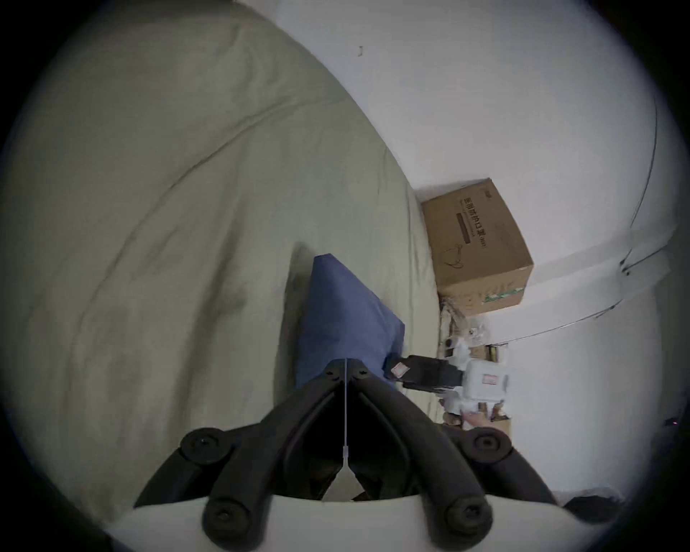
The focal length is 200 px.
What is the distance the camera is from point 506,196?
998 millimetres

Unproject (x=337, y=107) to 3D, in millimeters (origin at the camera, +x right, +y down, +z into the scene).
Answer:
(-21, -474, 444)

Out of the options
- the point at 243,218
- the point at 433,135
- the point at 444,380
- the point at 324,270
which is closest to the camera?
the point at 243,218

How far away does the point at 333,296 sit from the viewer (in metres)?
0.19

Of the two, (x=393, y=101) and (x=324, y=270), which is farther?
(x=393, y=101)

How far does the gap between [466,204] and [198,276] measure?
1.23 m

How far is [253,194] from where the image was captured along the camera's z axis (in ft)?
0.57

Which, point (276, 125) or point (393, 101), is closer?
point (276, 125)

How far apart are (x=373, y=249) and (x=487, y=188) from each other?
105.9 centimetres

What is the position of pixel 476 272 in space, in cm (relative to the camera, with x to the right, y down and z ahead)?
(59.5, -2.2, 80.6)

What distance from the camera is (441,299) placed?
0.91 m

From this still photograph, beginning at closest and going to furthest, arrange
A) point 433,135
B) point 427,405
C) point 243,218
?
point 243,218
point 427,405
point 433,135

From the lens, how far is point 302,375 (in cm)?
16.6

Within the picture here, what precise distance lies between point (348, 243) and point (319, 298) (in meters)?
0.14

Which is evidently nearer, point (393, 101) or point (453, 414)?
point (453, 414)

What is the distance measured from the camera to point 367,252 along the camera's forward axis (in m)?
0.35

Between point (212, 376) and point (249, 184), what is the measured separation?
6.72 inches

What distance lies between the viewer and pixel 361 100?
2.179 feet

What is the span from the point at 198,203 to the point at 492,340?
345.6 cm

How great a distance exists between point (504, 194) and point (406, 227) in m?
0.98

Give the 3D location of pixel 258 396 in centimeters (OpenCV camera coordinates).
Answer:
(-6.8, 9.4, 13.4)

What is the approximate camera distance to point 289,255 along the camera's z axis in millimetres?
199

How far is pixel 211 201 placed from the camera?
137 millimetres
